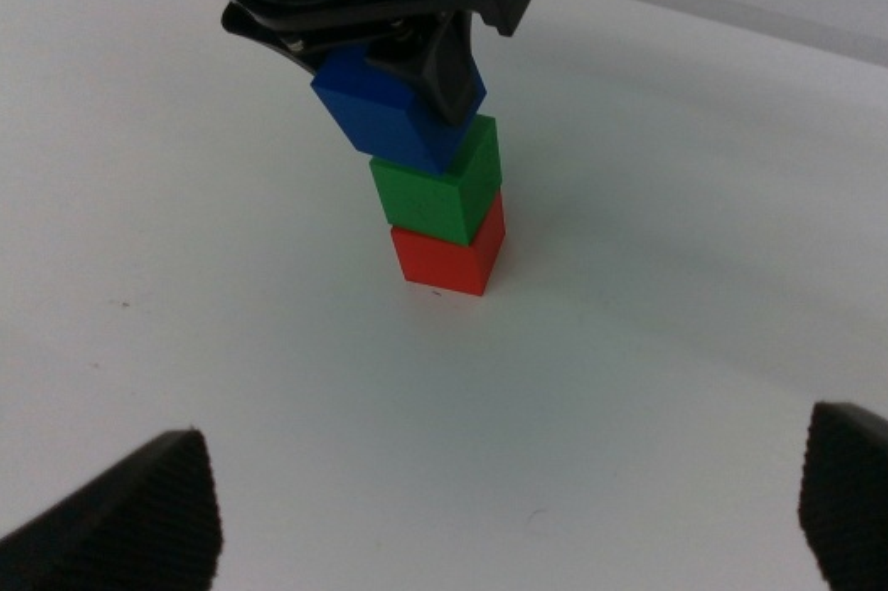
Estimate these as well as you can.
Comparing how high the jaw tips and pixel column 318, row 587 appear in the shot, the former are higher.
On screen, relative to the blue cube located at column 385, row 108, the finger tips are lower.
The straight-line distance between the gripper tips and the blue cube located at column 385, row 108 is 22.6 centimetres.
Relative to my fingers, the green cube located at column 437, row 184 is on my left.
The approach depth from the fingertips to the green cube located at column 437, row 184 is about 27.5 centimetres.
